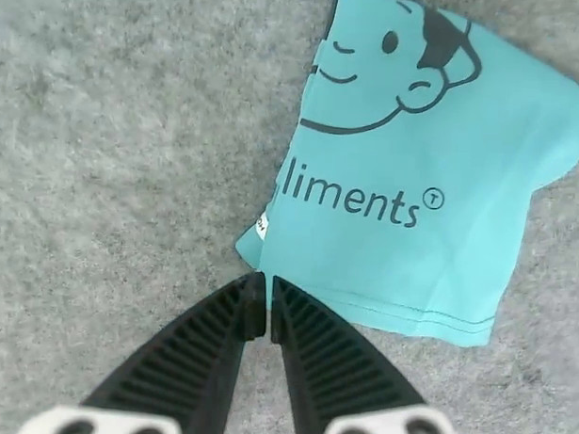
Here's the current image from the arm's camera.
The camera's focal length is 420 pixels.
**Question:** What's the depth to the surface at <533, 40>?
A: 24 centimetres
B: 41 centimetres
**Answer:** A

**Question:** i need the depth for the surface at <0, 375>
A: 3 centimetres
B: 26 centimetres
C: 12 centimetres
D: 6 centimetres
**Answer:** B

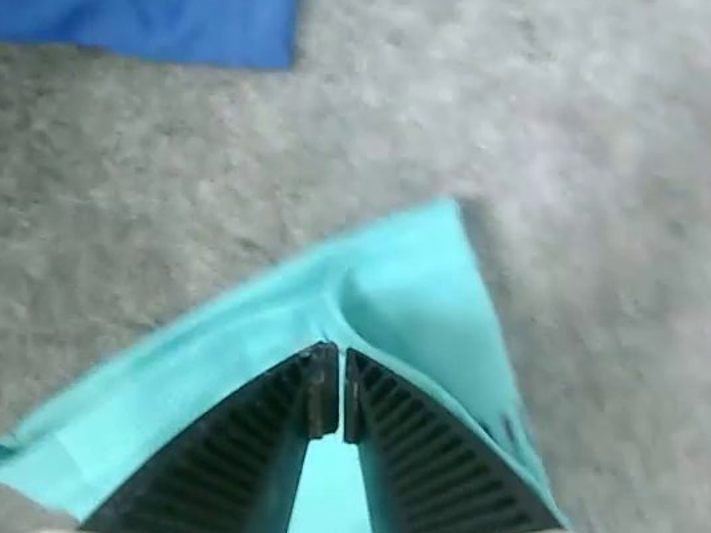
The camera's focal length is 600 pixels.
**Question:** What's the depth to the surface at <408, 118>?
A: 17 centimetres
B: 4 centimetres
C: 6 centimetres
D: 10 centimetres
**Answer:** A

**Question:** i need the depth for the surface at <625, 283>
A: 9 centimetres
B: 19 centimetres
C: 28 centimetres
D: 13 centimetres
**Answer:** B

